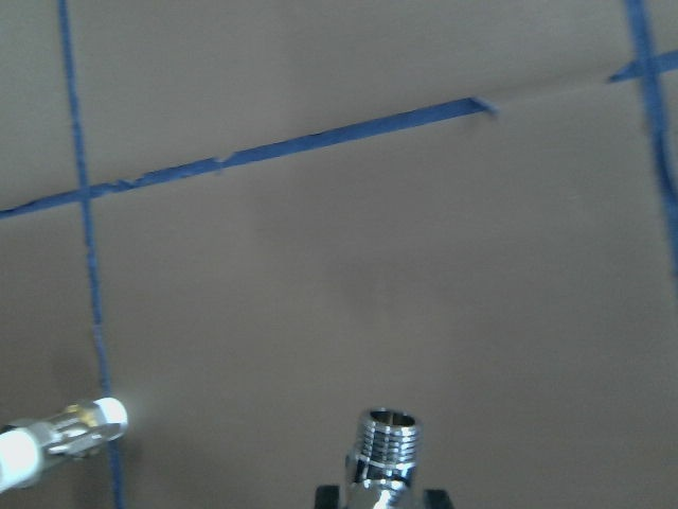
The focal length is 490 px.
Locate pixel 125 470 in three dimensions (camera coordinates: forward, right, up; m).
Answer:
(0.375, -0.165, -0.167)

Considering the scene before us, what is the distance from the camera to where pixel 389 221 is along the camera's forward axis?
0.308 metres

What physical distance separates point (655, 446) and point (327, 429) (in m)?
0.186

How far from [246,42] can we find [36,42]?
0.203 m

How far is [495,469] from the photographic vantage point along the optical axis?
11.26 inches

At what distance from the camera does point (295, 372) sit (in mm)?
329

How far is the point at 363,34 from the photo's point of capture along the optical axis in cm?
31.5

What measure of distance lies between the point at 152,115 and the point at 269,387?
220mm

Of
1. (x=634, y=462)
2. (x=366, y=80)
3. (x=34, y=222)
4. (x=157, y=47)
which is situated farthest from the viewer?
(x=34, y=222)

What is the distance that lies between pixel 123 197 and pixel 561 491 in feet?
1.168

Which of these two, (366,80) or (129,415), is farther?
(129,415)

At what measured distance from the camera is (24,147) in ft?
1.353

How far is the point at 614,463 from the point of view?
26.5 centimetres

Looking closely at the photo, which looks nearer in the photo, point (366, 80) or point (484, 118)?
point (484, 118)

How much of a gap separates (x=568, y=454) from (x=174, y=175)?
31.5 centimetres

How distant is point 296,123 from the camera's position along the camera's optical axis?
330mm

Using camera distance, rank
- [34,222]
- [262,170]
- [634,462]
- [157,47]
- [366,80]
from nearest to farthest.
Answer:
[634,462], [366,80], [262,170], [157,47], [34,222]

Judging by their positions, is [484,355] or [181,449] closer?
[484,355]

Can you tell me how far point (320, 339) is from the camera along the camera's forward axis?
1.059 feet

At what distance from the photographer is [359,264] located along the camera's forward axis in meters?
0.314

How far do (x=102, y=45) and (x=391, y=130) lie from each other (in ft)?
0.819

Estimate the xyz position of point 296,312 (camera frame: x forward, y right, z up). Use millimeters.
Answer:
(329, -30, -40)

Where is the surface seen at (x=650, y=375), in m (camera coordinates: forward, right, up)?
(0.260, 0.165, -0.065)
